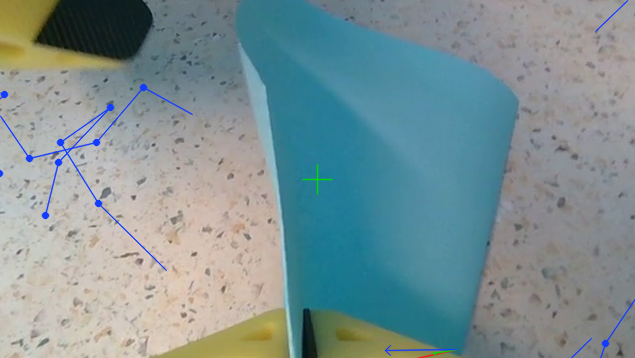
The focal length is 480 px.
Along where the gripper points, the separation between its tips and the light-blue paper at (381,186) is 5 centimeters.
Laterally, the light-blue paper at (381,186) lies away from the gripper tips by 2 centimeters to the right.
